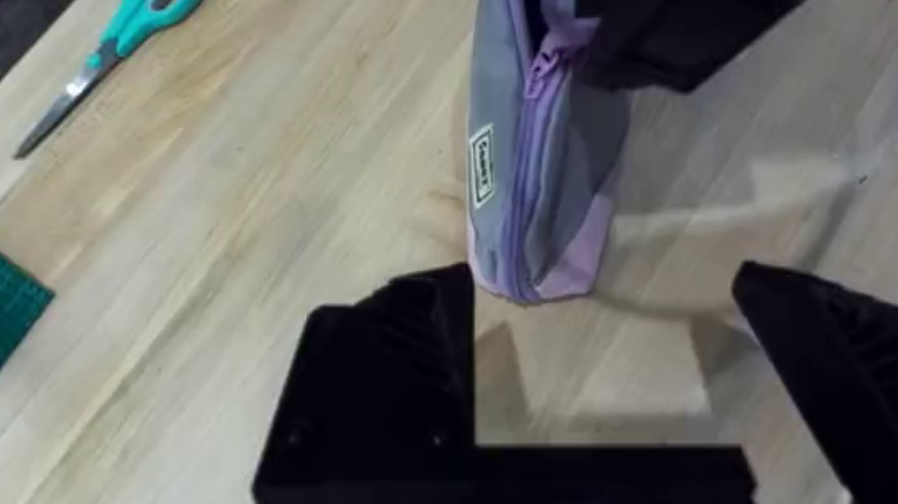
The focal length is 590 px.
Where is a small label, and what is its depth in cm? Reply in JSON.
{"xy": [480, 145], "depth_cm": 30.0}
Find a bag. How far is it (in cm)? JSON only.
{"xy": [548, 123], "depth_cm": 25.4}
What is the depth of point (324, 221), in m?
0.37
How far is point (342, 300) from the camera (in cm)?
34.5
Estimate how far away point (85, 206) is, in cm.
40.7
